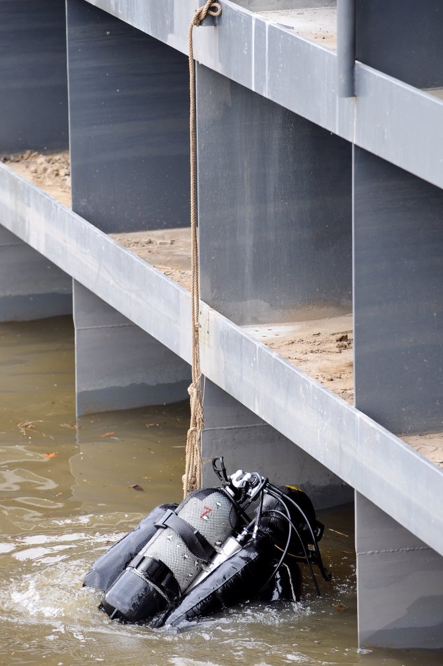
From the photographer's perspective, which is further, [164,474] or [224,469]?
[164,474]

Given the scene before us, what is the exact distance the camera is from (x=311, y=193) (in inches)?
596

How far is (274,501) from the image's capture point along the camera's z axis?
14.0 metres

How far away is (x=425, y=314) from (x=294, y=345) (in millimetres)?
2717

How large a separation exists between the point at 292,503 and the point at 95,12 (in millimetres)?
5912

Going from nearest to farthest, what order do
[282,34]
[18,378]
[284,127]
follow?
1. [282,34]
2. [284,127]
3. [18,378]

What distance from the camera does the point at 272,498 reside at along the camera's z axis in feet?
46.3

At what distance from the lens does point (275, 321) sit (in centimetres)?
1542

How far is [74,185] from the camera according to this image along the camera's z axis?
1903 centimetres

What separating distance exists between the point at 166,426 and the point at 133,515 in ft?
10.7

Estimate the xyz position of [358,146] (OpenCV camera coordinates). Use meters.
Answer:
(0.64, -0.88, 11.50)

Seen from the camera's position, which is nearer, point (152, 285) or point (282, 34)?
point (282, 34)

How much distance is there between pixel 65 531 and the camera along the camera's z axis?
52.1 feet

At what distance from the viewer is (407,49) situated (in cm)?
1147

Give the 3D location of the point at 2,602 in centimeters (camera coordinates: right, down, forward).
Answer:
(-124, 153, 1392)

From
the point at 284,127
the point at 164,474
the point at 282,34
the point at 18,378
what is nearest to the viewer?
the point at 282,34

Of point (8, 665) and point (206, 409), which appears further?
point (206, 409)

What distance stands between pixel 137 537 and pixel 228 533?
50 cm

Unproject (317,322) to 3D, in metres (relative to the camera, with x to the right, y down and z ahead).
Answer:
(0.61, -0.07, 15.54)

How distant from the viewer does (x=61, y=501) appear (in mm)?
16945

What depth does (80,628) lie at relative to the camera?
13.2 m

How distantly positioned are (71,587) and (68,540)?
59.1 inches

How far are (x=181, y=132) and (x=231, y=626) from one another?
22.0 feet
